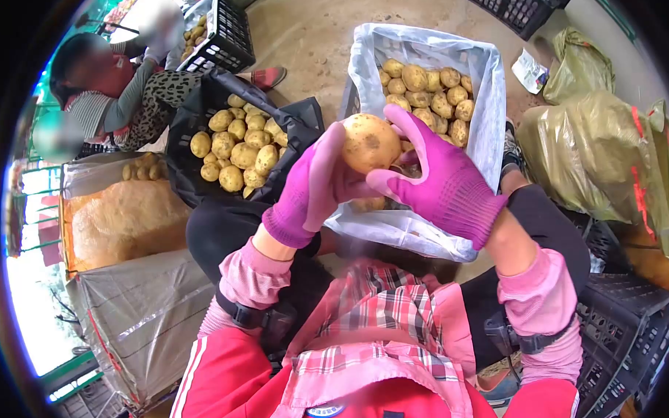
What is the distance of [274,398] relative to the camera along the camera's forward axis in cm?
15.7

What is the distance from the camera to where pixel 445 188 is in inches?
6.78

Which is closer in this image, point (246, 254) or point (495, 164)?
point (246, 254)

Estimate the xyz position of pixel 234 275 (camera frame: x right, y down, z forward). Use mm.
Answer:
(-127, 80, 254)

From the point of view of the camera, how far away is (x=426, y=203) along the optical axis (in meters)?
0.183

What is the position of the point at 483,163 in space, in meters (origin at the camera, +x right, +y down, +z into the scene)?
(0.296, -0.099, 0.374)

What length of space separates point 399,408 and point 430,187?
0.763 ft

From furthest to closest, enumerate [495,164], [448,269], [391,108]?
[448,269], [495,164], [391,108]

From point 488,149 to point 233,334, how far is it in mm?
539

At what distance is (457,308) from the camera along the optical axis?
12.05 inches

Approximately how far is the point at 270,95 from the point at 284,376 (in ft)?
2.999

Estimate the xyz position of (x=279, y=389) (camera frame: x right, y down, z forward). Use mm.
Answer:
(-61, 183, 172)

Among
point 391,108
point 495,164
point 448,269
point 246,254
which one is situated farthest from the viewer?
point 448,269

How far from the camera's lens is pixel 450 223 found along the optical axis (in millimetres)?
176

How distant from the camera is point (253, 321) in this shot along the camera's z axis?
0.268 metres

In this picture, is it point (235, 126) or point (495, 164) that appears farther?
point (235, 126)

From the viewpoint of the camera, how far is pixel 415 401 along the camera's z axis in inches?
6.52

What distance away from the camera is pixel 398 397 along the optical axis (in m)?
0.179

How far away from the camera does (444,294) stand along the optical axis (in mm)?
366

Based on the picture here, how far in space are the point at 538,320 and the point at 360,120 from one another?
277mm

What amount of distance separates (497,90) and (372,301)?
50.7 centimetres

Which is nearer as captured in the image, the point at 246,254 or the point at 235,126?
the point at 246,254

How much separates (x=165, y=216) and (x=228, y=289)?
47.4 cm
